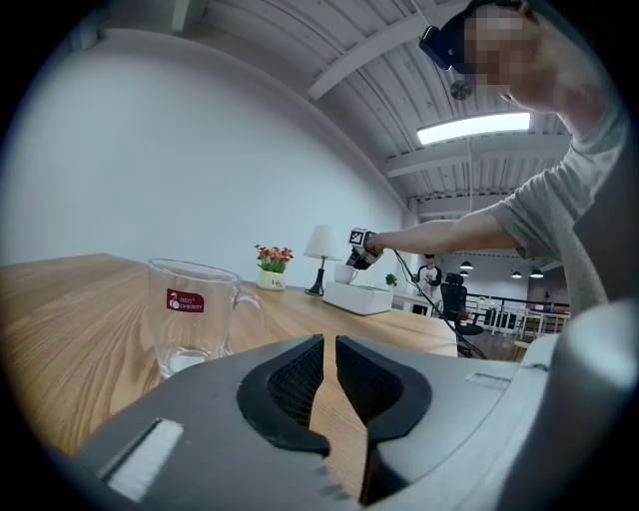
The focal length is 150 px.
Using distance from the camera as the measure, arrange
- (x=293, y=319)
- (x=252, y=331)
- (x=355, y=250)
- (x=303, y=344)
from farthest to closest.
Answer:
(x=355, y=250), (x=293, y=319), (x=252, y=331), (x=303, y=344)

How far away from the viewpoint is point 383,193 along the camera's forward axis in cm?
237.7

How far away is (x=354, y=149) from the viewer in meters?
1.790

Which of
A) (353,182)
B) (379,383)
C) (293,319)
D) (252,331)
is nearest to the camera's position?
(379,383)

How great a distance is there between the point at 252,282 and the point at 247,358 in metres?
0.671

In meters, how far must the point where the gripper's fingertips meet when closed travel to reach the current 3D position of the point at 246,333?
0.176

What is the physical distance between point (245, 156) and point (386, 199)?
2.294 meters

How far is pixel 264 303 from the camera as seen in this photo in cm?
38.9

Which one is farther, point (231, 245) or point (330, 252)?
point (231, 245)

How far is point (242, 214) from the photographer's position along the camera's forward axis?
108.1cm

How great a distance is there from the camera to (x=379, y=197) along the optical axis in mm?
2295

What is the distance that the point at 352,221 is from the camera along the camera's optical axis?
74.68 inches

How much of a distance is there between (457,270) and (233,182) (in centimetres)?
524.0

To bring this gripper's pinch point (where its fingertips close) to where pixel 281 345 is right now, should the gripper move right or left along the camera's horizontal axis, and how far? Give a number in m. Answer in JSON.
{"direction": "left", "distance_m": 0.033}

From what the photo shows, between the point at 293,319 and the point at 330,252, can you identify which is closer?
the point at 293,319

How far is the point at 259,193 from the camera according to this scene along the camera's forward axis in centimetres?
114.6

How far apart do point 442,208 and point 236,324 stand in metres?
3.793

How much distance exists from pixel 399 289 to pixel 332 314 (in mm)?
2838

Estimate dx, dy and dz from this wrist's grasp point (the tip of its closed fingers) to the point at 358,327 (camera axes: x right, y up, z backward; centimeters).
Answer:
(8.4, -12.3, -23.1)

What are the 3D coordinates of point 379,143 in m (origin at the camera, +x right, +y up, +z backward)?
(0.916, 1.769, -1.944)

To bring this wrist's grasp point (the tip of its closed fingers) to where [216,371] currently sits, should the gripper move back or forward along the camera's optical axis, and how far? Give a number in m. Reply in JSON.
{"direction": "back", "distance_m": 0.059}

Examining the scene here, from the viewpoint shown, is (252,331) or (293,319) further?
(293,319)

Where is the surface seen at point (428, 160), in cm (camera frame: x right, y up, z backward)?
(154.7, 138.2, -167.6)

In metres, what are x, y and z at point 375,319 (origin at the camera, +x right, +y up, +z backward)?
(0.170, -0.200, -0.433)

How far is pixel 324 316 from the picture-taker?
39.0 centimetres

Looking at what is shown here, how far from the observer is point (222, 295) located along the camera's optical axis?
3.92 inches

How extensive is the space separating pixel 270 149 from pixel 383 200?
6.448 feet
